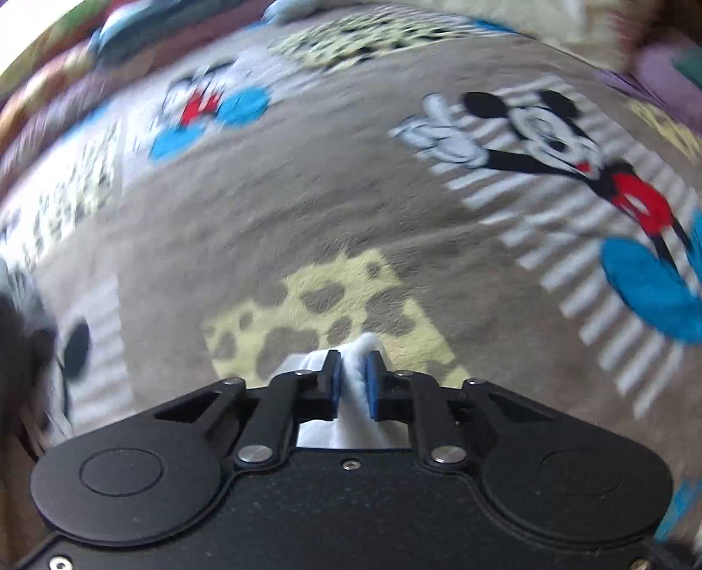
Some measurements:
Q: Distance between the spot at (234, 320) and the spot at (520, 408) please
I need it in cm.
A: roughly 19.0 cm
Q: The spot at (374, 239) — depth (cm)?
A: roughly 23.3 cm
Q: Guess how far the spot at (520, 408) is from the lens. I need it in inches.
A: roughly 3.0 in
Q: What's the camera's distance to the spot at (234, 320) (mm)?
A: roughly 216 mm
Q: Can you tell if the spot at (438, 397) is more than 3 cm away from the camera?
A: yes
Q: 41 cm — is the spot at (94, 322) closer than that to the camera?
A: yes
